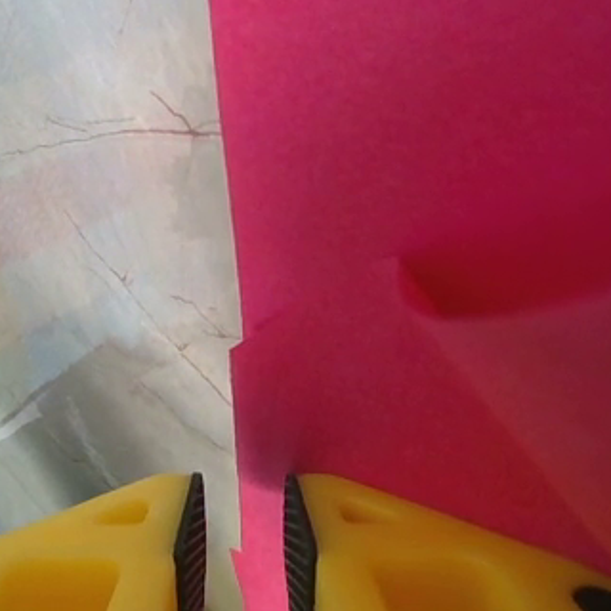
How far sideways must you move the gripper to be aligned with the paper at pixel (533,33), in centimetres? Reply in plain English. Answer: Seen from the wrist camera, the paper at pixel (533,33) is offset from the fingertips by 1.8 centimetres right.
